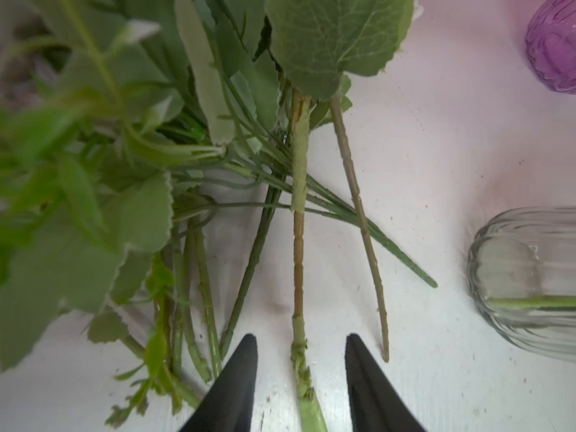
In terms of distance to the camera, which is greater: the point at 161,198 or the point at 508,178? the point at 508,178
In terms of distance to the camera, which is greater: the point at 336,389 or the point at 379,59? the point at 336,389
In terms of distance to the camera, which is greater: the point at 466,199 or the point at 551,296? the point at 466,199
